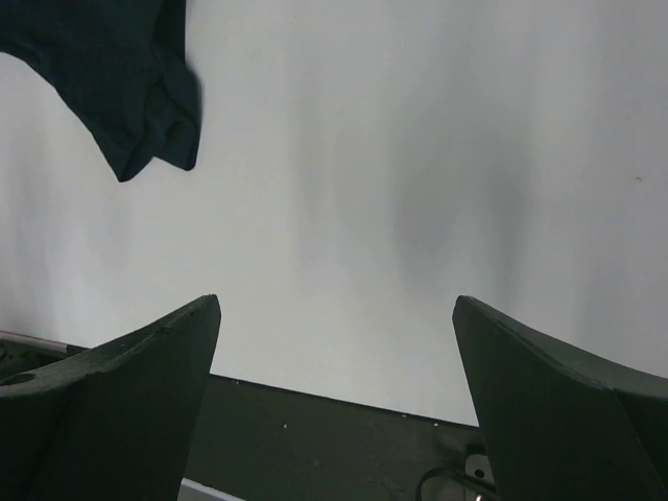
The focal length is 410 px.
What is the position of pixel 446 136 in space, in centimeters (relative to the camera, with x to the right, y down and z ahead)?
(6.6, -7.2, 25.1)

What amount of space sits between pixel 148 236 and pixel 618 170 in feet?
1.213

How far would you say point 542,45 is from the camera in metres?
0.221

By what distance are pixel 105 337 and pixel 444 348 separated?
1.197 feet

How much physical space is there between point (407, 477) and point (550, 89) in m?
0.277

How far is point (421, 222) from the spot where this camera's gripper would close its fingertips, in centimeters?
13.5

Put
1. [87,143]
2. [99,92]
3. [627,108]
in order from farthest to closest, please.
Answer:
[87,143], [99,92], [627,108]

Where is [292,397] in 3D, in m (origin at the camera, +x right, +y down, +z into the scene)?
(-0.038, 0.119, 0.339)

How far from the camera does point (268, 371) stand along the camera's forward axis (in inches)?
13.64

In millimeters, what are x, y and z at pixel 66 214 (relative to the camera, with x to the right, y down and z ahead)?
(-292, -42, 433)

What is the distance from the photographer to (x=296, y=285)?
319 mm

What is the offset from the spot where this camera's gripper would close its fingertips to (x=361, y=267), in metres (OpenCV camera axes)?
(0.017, -0.007, 0.142)

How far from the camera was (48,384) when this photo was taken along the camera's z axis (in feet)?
0.221

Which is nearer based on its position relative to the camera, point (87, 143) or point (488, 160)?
point (488, 160)

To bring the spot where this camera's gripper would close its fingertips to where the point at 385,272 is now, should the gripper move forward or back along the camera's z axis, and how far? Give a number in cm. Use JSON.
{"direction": "forward", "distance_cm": 13.5}

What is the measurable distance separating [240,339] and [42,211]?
29.2cm

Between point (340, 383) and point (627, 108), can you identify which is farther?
point (340, 383)

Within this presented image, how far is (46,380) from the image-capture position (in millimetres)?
70

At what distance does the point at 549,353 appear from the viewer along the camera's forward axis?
0.088 m

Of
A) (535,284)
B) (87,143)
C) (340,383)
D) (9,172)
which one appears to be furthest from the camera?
(9,172)

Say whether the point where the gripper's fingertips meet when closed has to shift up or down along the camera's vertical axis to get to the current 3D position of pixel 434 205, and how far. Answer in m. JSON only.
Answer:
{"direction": "up", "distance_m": 0.048}

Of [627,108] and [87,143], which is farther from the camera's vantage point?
[87,143]

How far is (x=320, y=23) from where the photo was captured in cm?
27.4

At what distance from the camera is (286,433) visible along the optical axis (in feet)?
1.141

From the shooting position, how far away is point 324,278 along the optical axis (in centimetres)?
30.7

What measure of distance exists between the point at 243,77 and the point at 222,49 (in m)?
0.029

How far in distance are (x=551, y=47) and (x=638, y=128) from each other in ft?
0.206
